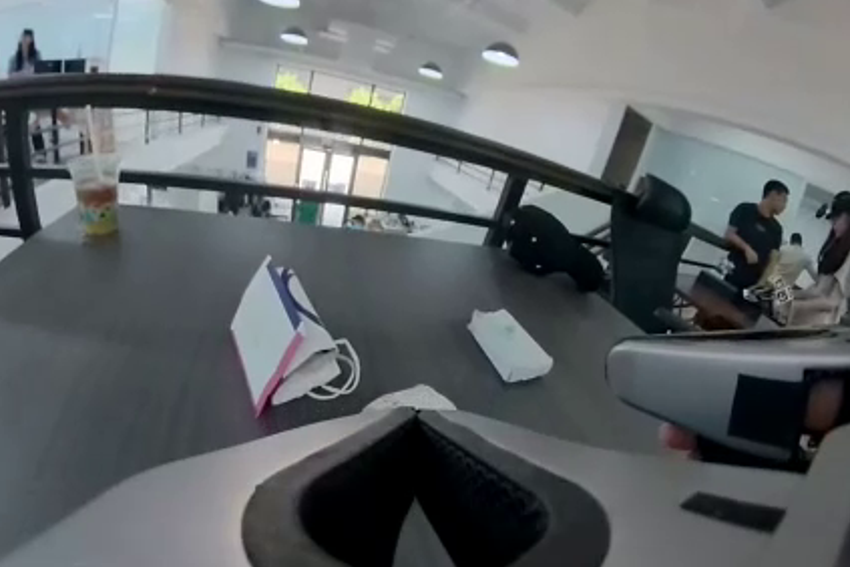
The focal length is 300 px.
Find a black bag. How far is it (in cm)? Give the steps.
Pixel: (559, 246)
Edges: (533, 272), (571, 234)
Span in the image = √((571 - 533)² + (272 - 234)²) = 54 px
Real span ≈ 12.3 cm
Distance = focal length × real span / span in the image = 300 × 12.3 / 54 = 68.3 cm
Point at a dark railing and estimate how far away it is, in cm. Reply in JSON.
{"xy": [268, 105], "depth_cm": 57.2}
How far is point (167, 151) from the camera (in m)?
3.91
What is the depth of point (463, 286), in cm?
55.7
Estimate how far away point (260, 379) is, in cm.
23.6
